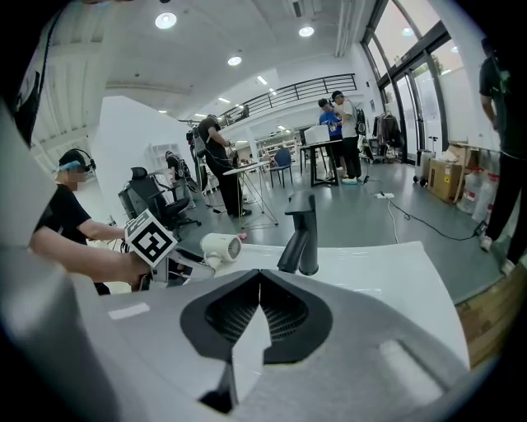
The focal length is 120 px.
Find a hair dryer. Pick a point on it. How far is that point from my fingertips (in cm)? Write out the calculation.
Where the fingertips would meet: pixel (255, 267), depth ≈ 10.7 cm
Hair dryer: pixel (221, 246), depth ≈ 31.2 cm
Ahead = object depth − fingertip depth = 31.2 − 10.7 = 20.5 cm
Right of the fingertips ≈ -10.3 cm
Down from the fingertips ≈ 4.5 cm
Distance = √(ahead² + right² + down²) = √(20.5² + (-10.3)² + 4.5²) = 23.4 cm
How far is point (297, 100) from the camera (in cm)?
392.8
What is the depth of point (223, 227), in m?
1.558
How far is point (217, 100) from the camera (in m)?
4.887
